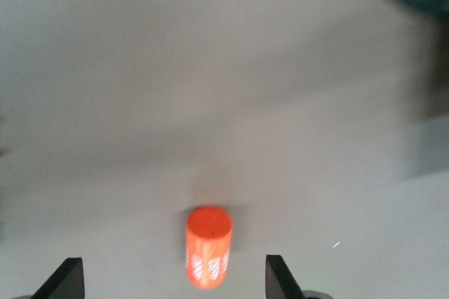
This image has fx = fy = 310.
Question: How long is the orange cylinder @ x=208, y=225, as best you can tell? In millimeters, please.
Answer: Probably 89 mm.

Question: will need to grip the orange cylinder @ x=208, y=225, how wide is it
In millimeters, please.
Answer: Close to 43 mm.

